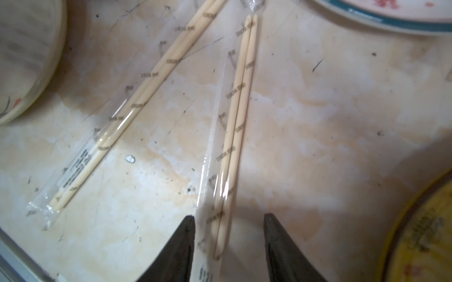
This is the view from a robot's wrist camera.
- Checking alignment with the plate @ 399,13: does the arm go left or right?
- Right
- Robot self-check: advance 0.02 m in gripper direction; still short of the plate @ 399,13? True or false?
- True
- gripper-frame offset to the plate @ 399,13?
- 0.088 m right, 0.106 m up, 0.039 m forward
